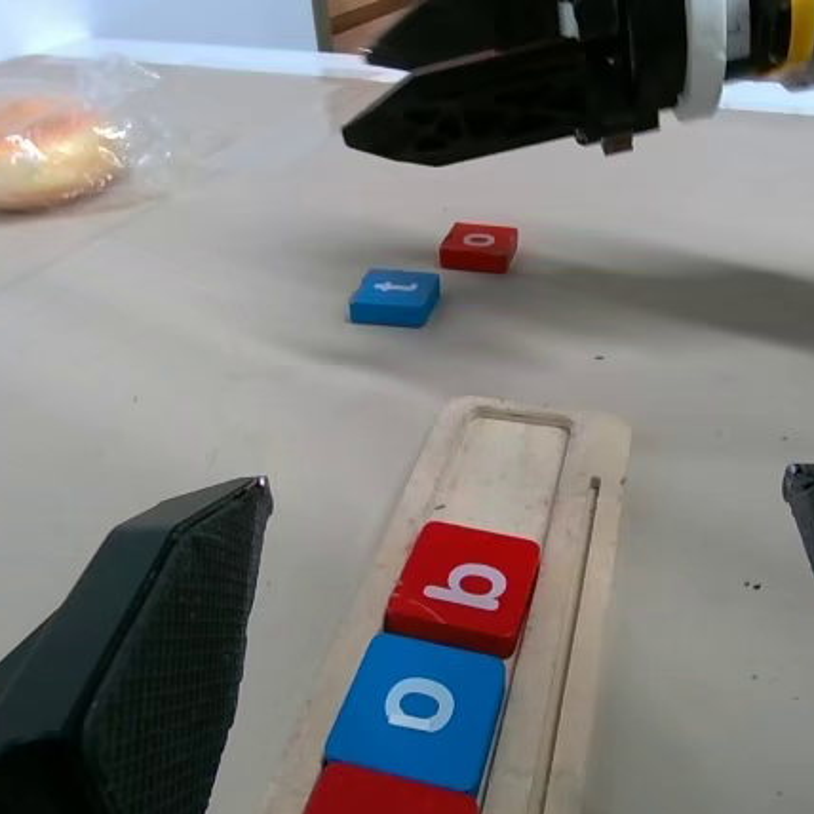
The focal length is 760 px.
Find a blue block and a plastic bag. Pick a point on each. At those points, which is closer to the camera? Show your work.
Blue block: at (419, 714), depth: about 13.5 cm
Plastic bag: at (48, 132), depth: about 34.7 cm
Depths: 13.5 < 34.7
Closer to the camera: blue block
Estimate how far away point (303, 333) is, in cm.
26.8
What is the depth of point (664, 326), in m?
0.26
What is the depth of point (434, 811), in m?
0.12
